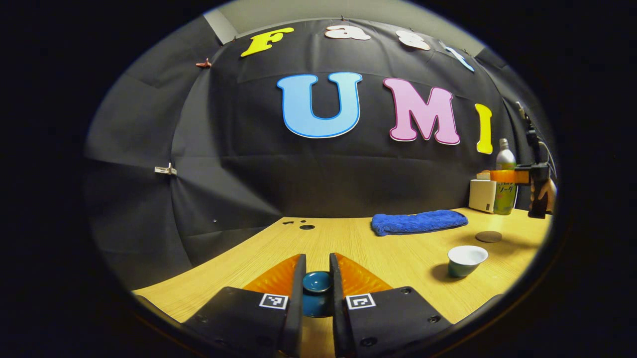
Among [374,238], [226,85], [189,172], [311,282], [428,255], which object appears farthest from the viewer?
[226,85]

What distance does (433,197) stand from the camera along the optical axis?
1.891 ft

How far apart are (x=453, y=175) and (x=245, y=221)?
982mm

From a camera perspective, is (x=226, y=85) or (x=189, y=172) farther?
(x=226, y=85)

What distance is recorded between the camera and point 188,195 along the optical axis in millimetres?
458

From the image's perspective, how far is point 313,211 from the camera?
0.668 meters

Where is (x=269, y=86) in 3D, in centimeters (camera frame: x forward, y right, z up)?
(52.1, -19.9, 45.4)

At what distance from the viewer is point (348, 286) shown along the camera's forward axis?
0.080m

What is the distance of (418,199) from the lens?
58.9 centimetres

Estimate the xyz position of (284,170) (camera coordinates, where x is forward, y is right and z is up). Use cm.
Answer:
(62.1, -13.5, 5.9)

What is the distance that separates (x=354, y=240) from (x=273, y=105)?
61.7 centimetres

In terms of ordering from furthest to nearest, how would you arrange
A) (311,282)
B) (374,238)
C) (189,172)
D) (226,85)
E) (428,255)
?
(226,85), (189,172), (374,238), (428,255), (311,282)

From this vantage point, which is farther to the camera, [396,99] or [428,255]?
[396,99]

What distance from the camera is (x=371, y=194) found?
61.3 centimetres

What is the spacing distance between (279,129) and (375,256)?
22.45 inches

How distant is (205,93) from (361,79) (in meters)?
0.685

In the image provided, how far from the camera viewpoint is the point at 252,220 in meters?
0.664

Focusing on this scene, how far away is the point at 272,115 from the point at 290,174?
283 millimetres

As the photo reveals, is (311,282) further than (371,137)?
No

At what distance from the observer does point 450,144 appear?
1.656 feet

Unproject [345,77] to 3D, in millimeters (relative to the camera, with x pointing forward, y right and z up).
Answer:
(496, 107, 482)

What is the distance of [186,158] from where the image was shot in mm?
455

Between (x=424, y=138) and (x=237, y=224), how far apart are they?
2.963 ft
